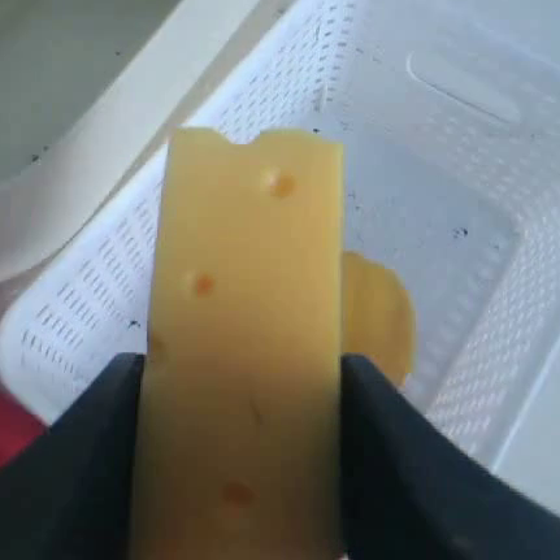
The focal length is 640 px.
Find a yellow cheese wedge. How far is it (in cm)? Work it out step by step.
Pixel: (237, 472)
Edges: (149, 344), (340, 345)
Size in pixels = sqrt((340 - 149)^2 + (345 - 344)^2) = 191 px
True size: about 3.0 cm
Depth = focal length * true size / size in pixels = 640 * 3.0 / 191 = 10.1 cm
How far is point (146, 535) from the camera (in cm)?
9.3
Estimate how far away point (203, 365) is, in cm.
10.0
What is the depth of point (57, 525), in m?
0.066
